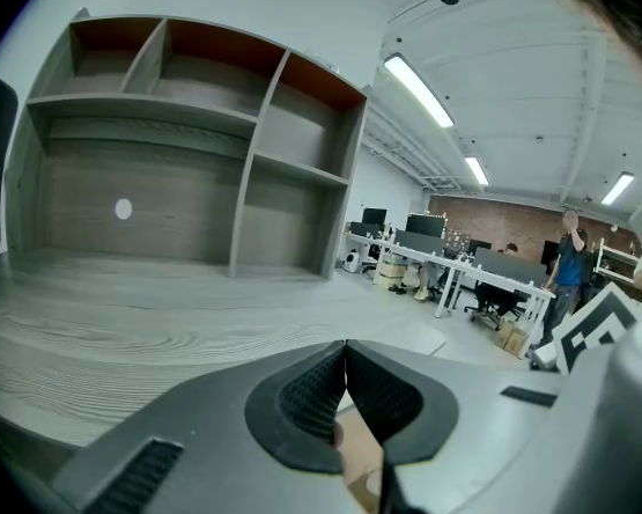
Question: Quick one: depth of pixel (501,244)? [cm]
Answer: approx. 289.1 centimetres

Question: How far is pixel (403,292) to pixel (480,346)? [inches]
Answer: approx. 56.1 inches

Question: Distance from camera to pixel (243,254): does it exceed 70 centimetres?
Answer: no

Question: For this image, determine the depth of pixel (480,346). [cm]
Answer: approx. 124.8 centimetres

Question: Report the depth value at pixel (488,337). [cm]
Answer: approx. 141.6 centimetres

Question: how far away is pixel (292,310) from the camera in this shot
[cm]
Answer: approx. 29.5 centimetres

